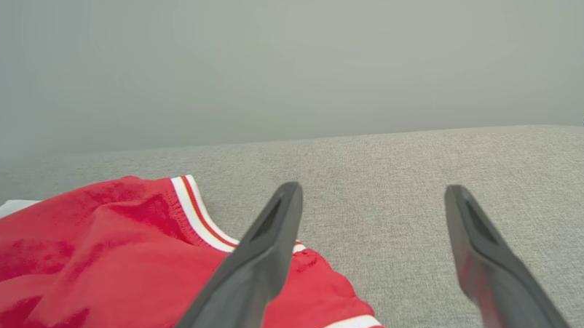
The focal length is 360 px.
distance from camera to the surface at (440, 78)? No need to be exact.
~20 in
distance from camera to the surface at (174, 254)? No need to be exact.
~8 in
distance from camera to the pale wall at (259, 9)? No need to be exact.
~21 in
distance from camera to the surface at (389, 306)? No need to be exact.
~8 in
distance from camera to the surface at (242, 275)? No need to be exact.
~3 in
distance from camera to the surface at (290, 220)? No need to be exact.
~4 in
